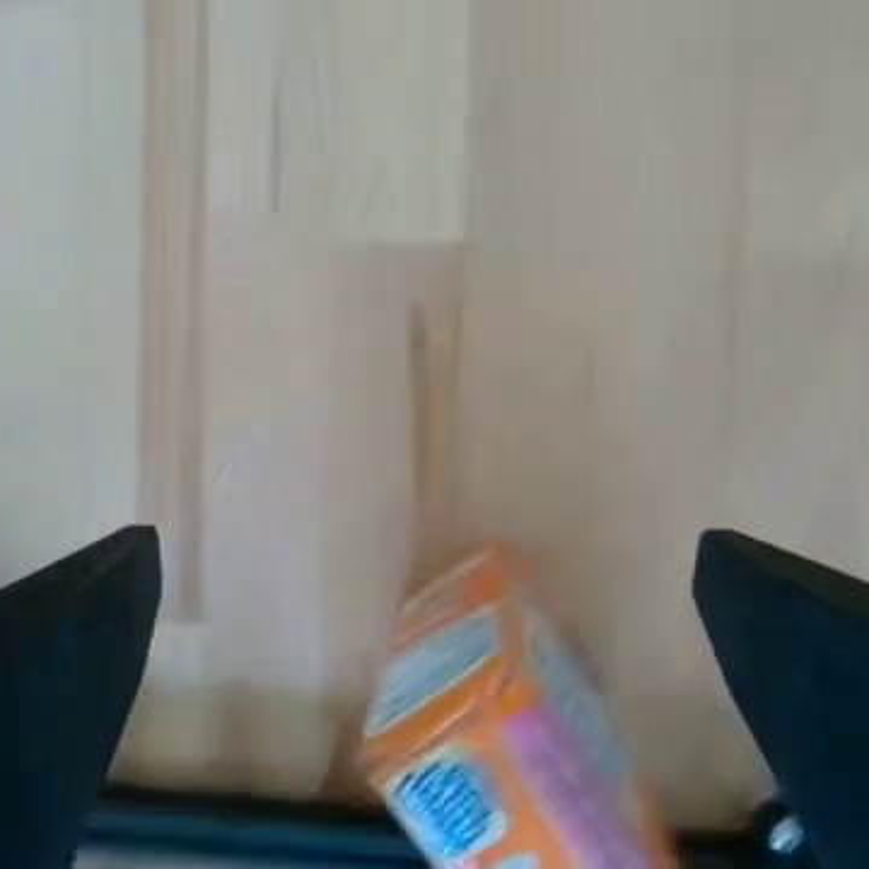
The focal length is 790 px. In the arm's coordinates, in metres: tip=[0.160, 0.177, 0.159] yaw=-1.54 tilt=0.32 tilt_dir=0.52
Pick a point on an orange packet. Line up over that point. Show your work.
Orange packet: pixel (508, 722)
Going straight down, the gripper lands at: (468, 446)
Gap right in the image ≈ 0.012 m
Gap up in the image ≈ -0.045 m
Image right, in the arm's axes = (cos(yaw), sin(yaw)) = (cos(-1.54), sin(-1.54)) = (0.031, -1.000)
Image up, in the arm's axes = (-sin(yaw), cos(yaw)) = (1.000, 0.031)
Move = gap right × image right + gap up × image up = 0.012 × (0.031, -1.000) + (-0.045) × (1.000, 0.031) = (-0.045, -0.013) m
Target = tip + move = (0.160, 0.177) + (-0.045, -0.013) = (0.115, 0.164) m
Distance to move = √((-0.045)² + (-0.013)²) = 0.047 m
Lined up already (within 0.02 m)? 0.047 ≥ 0.02, so no
